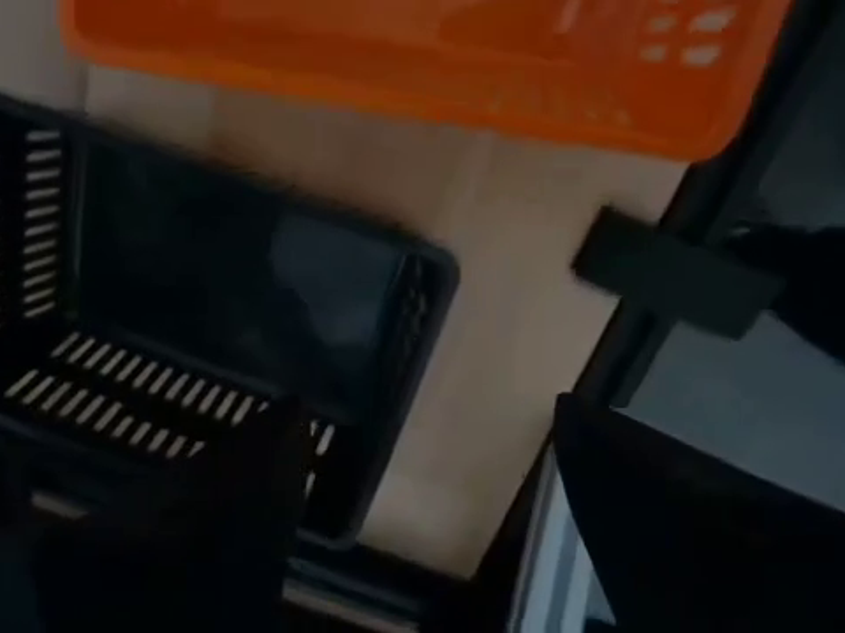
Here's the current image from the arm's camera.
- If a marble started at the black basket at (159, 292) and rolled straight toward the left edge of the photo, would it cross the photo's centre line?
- No.
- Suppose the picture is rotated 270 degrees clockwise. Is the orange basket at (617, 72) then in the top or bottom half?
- Top.
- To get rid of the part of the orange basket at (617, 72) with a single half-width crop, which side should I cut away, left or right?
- Right.
